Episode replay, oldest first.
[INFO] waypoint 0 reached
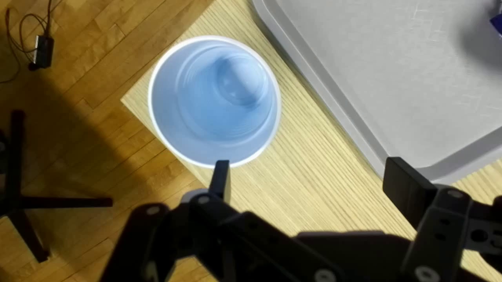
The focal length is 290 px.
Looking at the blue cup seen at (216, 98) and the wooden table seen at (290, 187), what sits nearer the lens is the blue cup.
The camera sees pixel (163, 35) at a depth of 103 centimeters.
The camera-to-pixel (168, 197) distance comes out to 125 centimeters.
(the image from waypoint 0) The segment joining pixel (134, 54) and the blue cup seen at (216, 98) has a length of 91 centimeters.
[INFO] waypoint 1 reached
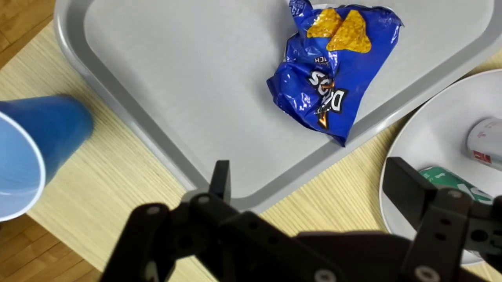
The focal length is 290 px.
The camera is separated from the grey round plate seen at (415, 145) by 35 centimeters.
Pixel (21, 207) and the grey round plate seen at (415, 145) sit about 40 centimeters from each other.
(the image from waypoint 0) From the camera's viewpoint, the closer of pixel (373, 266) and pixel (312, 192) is pixel (373, 266).
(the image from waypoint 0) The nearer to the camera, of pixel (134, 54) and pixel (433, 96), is pixel (433, 96).
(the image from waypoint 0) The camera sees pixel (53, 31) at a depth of 108 centimeters.
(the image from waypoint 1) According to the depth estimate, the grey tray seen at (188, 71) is 30 centimeters from the camera.
